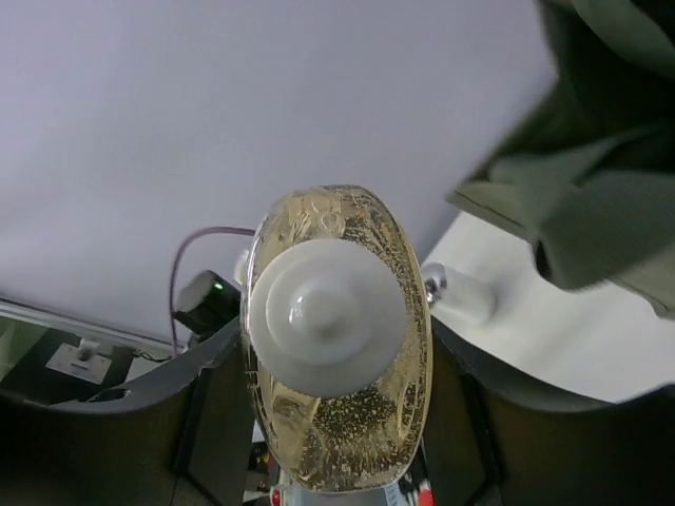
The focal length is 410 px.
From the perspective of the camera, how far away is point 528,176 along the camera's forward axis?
0.242 metres

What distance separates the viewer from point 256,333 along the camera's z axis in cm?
8.0

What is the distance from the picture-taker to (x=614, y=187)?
177 mm

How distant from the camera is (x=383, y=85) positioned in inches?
28.07

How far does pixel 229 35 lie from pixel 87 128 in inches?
11.50

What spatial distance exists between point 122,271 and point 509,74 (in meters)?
0.849

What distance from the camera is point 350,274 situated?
78mm

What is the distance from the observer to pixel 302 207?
0.106 metres

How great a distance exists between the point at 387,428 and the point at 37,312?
1041mm

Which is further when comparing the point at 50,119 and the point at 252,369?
the point at 50,119

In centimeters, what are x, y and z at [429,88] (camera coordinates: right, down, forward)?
(15.5, -29.9, 72.4)

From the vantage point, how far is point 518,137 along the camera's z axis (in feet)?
0.989

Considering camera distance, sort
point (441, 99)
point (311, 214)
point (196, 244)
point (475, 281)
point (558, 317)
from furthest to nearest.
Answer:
point (196, 244) > point (441, 99) > point (475, 281) > point (558, 317) > point (311, 214)

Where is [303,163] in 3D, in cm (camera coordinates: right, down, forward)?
(-7.2, -17.5, 77.5)

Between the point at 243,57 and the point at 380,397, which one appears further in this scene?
the point at 243,57

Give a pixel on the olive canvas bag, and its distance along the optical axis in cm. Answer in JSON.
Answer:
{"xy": [601, 211], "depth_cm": 18.5}

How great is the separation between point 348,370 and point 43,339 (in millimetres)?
1024

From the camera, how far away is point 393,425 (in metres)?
0.096
